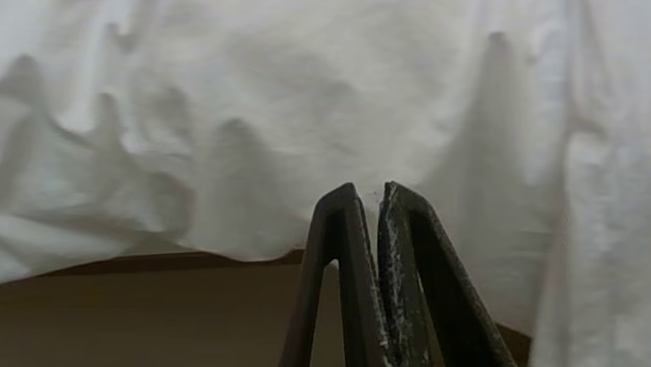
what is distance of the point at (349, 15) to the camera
Roughly 15.5 inches from the viewpoint.
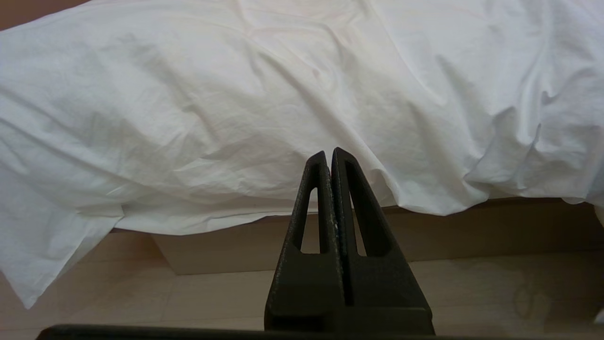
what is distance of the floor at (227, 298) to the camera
Roughly 32.2 inches from the viewpoint.
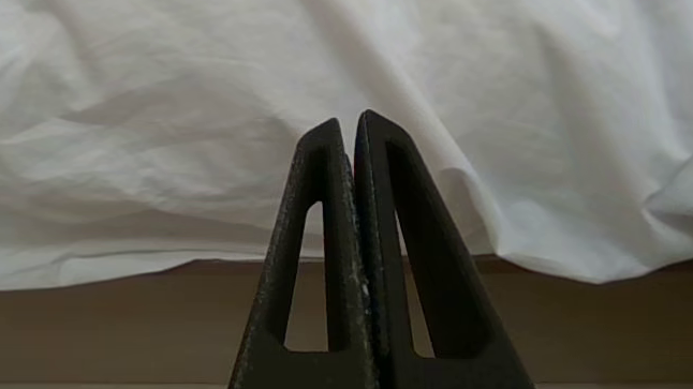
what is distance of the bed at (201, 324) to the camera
Roughly 30.9 inches from the viewpoint.
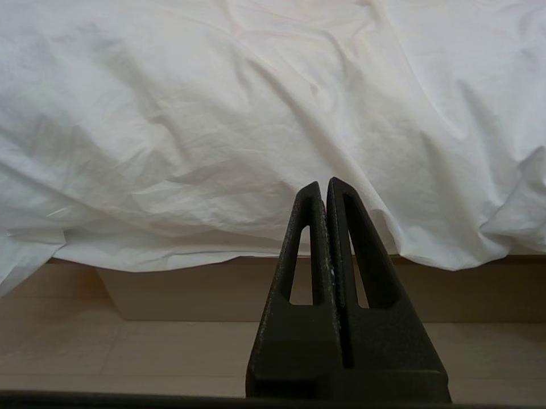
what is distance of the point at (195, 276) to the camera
Roughly 30.3 inches from the viewpoint.
